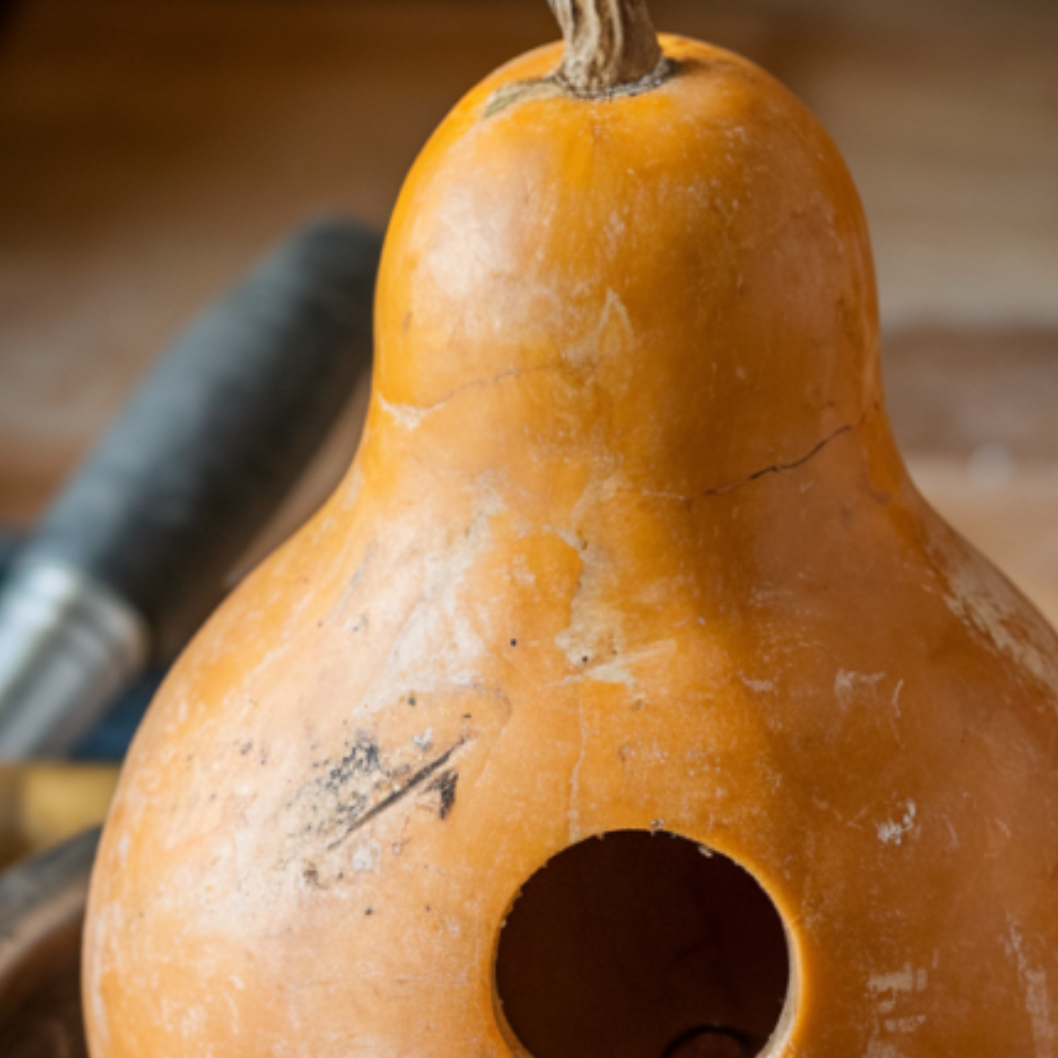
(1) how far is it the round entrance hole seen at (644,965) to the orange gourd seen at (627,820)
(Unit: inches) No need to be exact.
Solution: 3
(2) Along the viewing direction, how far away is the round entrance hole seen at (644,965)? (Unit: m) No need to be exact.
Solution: 0.71
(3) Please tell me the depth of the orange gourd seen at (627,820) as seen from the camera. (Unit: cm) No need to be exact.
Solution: 63
